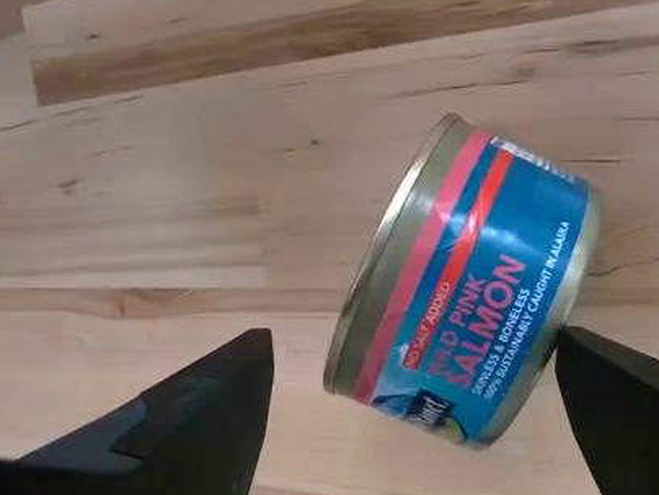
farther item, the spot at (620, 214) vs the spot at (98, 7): the spot at (98, 7)
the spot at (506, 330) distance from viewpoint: 10.2 centimeters
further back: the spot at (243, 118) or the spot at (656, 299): the spot at (243, 118)
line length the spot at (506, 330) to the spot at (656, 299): 9.5 centimeters
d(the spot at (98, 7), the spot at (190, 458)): 22.9 centimeters
